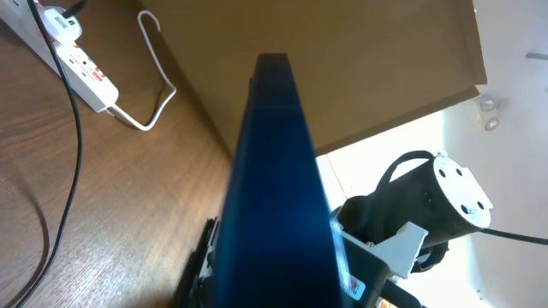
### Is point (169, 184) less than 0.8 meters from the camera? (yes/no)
Yes

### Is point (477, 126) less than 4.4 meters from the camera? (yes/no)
Yes

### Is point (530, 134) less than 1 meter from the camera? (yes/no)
No

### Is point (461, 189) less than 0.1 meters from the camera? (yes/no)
No

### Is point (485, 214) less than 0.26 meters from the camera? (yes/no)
Yes

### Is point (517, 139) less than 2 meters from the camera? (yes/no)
No

